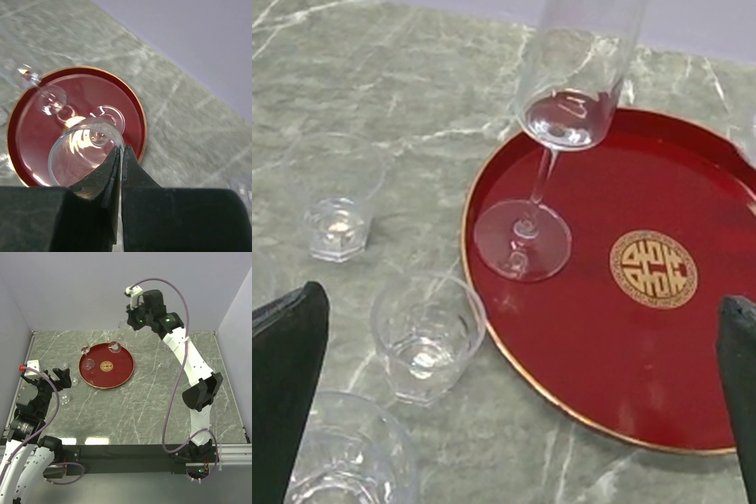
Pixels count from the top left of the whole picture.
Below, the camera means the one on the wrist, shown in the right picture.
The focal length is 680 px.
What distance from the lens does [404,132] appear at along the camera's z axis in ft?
1.827

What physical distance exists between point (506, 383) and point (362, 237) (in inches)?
5.74

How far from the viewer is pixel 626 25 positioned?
13.37 inches

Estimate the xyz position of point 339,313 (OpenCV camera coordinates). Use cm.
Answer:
(-10.7, 4.0, 45.7)

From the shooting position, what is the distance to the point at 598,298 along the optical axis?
1.621 feet

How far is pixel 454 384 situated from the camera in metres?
0.443

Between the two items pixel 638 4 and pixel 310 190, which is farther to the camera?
pixel 310 190

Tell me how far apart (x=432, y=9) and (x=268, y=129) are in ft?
0.704

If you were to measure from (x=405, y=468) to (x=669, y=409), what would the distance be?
0.176m

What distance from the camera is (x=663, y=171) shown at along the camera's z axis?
1.903ft

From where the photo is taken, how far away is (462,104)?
587mm

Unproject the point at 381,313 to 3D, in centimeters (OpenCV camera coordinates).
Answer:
(-8.1, 4.1, 46.3)

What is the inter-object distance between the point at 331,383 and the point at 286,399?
31.0 cm

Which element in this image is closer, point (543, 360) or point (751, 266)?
point (543, 360)

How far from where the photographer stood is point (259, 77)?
56.3 cm

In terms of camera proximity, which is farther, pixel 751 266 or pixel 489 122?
pixel 489 122

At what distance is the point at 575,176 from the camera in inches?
21.95
